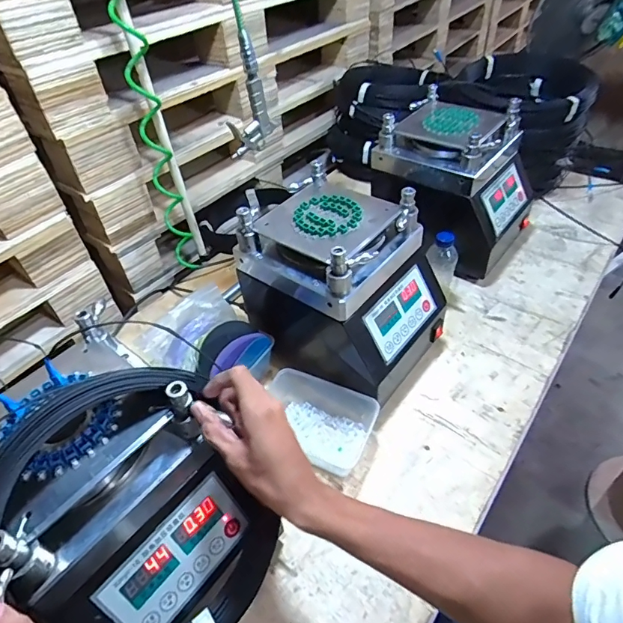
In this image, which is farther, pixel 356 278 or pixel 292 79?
pixel 292 79

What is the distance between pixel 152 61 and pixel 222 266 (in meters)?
0.543

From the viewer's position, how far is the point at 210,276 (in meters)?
1.008

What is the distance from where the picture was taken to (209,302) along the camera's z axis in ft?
2.519

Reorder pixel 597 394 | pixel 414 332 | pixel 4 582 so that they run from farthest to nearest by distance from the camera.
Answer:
1. pixel 597 394
2. pixel 414 332
3. pixel 4 582

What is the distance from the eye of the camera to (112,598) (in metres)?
0.415

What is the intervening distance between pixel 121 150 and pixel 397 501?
32.46 inches

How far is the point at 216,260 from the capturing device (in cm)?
107.2

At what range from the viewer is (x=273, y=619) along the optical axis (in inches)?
21.18

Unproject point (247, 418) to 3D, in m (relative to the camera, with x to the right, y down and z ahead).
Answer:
(-0.058, 0.096, 0.395)

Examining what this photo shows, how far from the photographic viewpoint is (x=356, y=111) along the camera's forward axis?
1.163 metres

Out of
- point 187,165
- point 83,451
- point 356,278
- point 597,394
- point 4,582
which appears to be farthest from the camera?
point 597,394

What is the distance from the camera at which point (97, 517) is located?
1.338 feet

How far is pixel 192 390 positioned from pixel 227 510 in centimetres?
15.3

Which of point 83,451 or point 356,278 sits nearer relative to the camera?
point 83,451

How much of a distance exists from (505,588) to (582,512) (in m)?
1.202

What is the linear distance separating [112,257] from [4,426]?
0.604m

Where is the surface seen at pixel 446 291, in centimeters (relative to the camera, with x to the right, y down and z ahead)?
(27.3, -4.0, 89.2)

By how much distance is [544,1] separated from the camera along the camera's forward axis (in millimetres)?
1674

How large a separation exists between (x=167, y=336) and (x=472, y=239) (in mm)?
604

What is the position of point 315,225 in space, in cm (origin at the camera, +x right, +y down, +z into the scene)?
(0.6, -12.7, 64.4)

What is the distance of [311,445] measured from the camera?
0.690m
